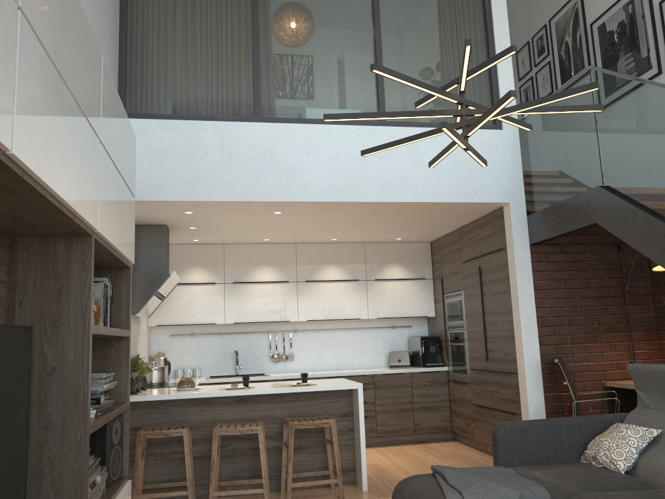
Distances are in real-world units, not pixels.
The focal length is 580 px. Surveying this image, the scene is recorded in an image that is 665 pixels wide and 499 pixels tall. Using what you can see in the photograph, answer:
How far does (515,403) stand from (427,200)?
6.61 ft

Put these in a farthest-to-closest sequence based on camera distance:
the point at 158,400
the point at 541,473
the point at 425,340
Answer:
1. the point at 425,340
2. the point at 158,400
3. the point at 541,473

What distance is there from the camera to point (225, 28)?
16.8 ft

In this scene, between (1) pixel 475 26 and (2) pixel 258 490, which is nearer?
(2) pixel 258 490

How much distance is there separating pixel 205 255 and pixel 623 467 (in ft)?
15.9

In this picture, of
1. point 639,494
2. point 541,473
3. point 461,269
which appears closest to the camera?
point 639,494

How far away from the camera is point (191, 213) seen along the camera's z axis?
17.1 feet

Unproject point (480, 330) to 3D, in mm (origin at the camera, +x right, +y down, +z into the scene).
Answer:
(1527, 832, 5926)

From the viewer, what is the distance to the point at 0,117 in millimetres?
1335

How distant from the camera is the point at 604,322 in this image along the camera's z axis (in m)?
5.29

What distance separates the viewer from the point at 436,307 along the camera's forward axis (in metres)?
7.15

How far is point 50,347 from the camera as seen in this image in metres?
2.25

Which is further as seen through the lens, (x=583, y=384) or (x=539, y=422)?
(x=583, y=384)

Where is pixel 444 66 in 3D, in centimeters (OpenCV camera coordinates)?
(106, -173, 546)

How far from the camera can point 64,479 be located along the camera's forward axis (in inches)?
86.1

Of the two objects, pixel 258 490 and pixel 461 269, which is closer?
pixel 258 490

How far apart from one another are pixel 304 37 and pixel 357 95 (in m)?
0.71

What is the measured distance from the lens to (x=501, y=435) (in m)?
3.59

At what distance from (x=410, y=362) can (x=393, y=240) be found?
1558mm

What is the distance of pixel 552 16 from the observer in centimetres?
694

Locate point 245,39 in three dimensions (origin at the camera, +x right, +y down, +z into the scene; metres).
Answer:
(-0.77, -1.87, 5.13)

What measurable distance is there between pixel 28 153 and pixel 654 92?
3783 millimetres

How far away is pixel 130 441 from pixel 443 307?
383 cm
